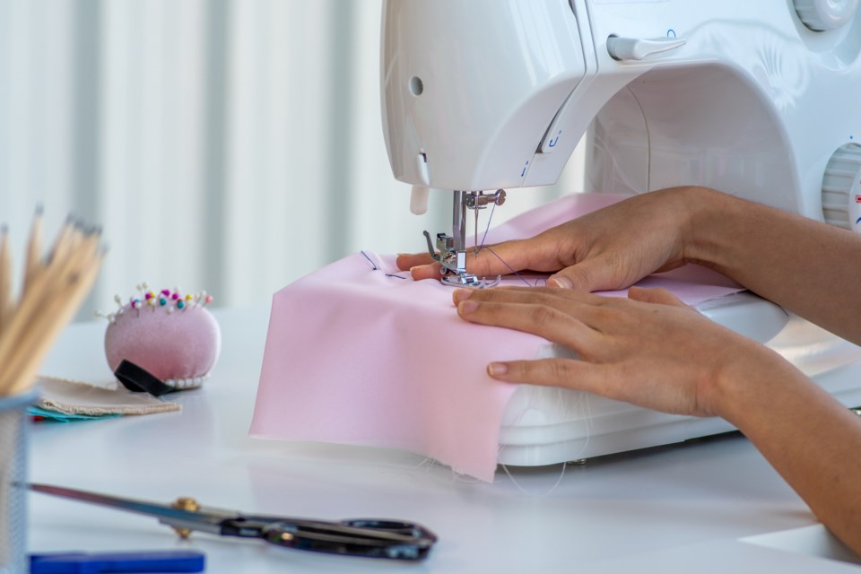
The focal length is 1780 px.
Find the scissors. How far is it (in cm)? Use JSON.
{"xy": [276, 526], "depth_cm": 80.1}
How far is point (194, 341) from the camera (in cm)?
109.9
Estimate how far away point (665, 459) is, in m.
0.98
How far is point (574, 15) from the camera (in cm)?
100.5
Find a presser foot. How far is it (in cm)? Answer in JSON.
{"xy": [469, 281], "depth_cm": 103.1}
